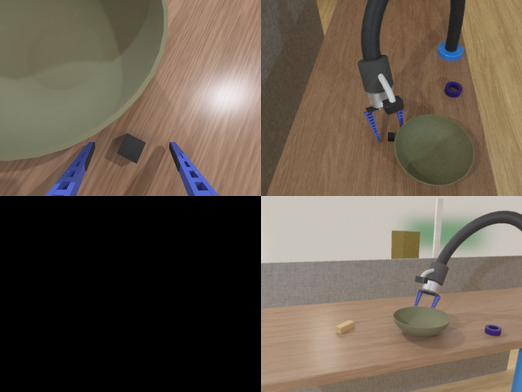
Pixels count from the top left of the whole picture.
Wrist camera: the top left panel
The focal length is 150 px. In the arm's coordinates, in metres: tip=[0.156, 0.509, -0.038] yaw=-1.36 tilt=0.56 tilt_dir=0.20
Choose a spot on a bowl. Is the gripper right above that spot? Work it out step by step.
Bowl: pixel (73, 68)
Going straight down, the gripper lands at: (132, 144)
Error right in the image ~ -0.060 m
Error up in the image ~ 0.073 m
Image right, in the arm's axes = (cos(yaw), sin(yaw)) = (cos(-1.36), sin(-1.36)) = (0.209, -0.978)
Image up, in the arm's axes = (-sin(yaw), cos(yaw)) = (0.978, 0.209)
Move = error right * image right + error up * image up = -0.060 * (0.209, -0.978) + 0.073 * (0.978, 0.209) = (0.059, 0.074) m
Goal = tip + move = (0.156, 0.509) + (0.059, 0.074) = (0.215, 0.583) m
Distance to move = sqrt(0.059**2 + 0.074**2) = 0.095 m
Lined up (within 0.02 m)? 0.095 >= 0.02, so no
